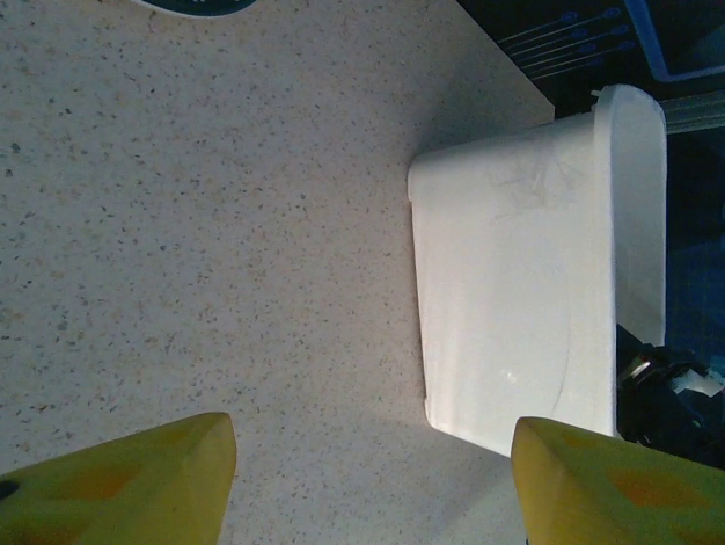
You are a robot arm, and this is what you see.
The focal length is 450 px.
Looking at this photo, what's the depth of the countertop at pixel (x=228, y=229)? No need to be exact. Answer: 11 in
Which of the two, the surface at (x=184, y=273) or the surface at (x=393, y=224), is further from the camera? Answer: the surface at (x=393, y=224)
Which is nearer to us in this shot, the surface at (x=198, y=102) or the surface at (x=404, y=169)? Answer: the surface at (x=198, y=102)
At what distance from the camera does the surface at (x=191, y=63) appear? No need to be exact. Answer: 10 in
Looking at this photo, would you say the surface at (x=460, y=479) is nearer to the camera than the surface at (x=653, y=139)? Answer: no
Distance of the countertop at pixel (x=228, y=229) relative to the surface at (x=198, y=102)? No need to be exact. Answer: 3 in
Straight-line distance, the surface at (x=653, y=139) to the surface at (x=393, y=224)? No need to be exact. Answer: 11 in
